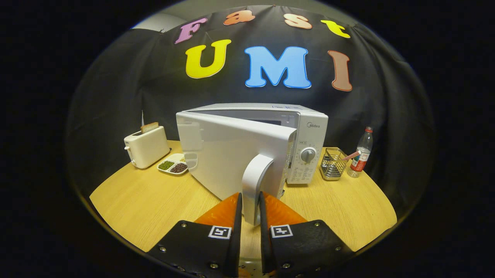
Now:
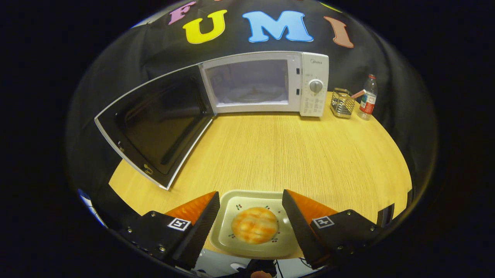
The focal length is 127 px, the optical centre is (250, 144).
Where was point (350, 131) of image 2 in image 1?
[338, 195]
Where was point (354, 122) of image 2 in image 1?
[343, 183]
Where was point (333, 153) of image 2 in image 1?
hidden
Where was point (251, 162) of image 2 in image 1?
hidden
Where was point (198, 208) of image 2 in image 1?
on the gripper
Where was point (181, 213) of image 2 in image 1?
on the gripper
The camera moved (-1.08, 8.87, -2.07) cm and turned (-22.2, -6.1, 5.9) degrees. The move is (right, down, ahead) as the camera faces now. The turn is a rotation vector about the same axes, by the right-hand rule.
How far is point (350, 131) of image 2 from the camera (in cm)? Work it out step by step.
Match in image 1: (338, 195)
Lens distortion: too large to triangulate
Depth by eye ≈ 33.2 cm
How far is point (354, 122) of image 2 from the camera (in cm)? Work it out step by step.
Match in image 1: (343, 183)
Lens distortion: too large to triangulate
Depth by eye ≈ 35.8 cm
